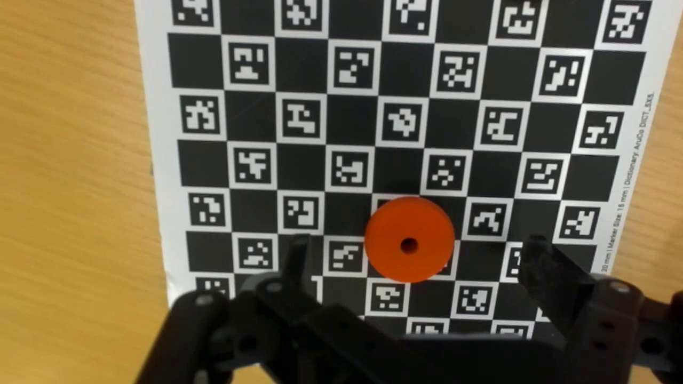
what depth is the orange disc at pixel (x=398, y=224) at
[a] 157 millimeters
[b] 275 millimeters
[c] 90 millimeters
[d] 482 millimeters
[a]

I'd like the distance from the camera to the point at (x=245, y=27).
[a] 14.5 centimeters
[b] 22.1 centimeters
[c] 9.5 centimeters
[a]

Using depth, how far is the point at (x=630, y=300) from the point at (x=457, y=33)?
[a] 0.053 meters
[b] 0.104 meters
[b]

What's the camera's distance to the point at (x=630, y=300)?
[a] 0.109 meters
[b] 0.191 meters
[a]

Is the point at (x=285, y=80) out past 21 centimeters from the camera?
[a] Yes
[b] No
[b]

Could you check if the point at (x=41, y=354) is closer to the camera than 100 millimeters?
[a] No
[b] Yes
[a]

